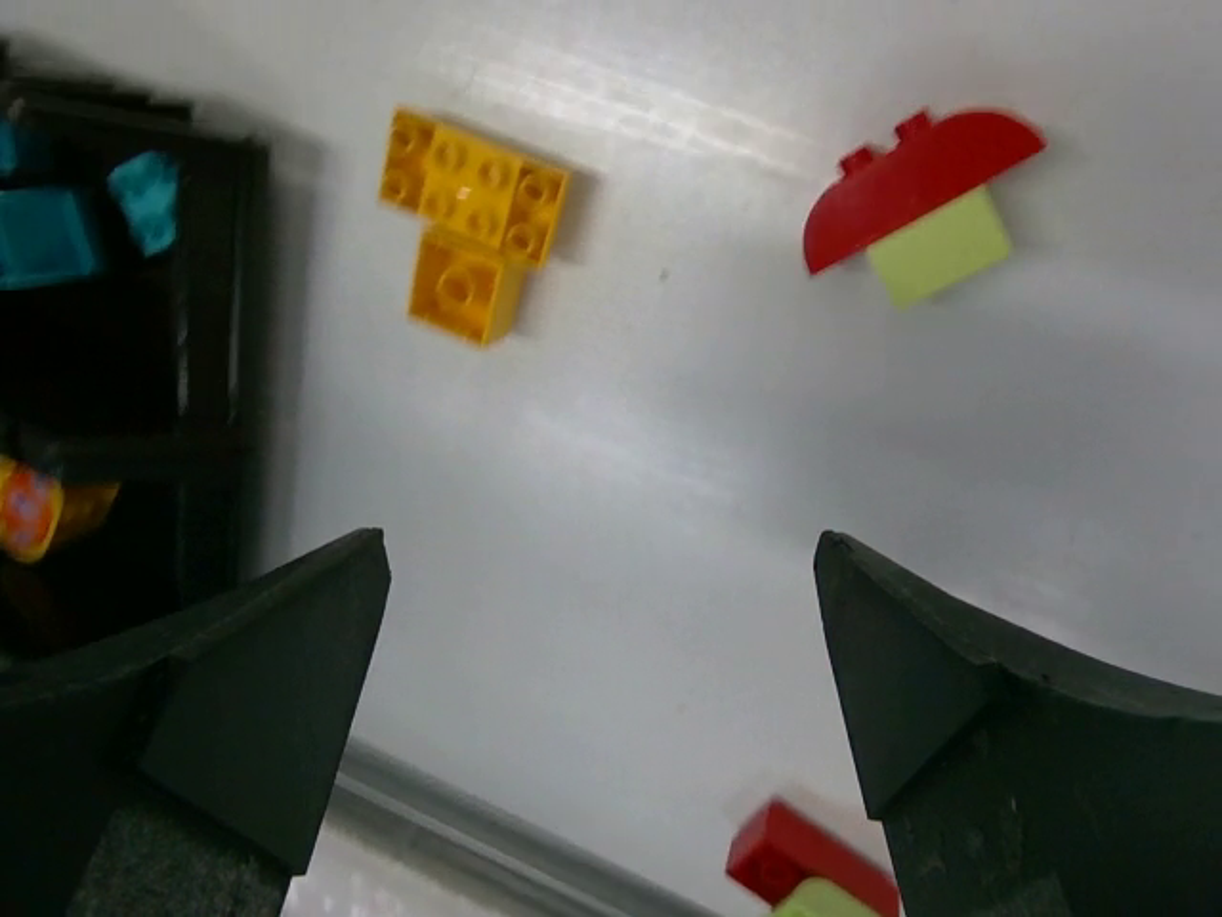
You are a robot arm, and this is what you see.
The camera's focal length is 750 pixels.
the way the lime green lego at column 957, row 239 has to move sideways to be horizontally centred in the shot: left.
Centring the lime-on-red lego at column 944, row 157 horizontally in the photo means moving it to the left.
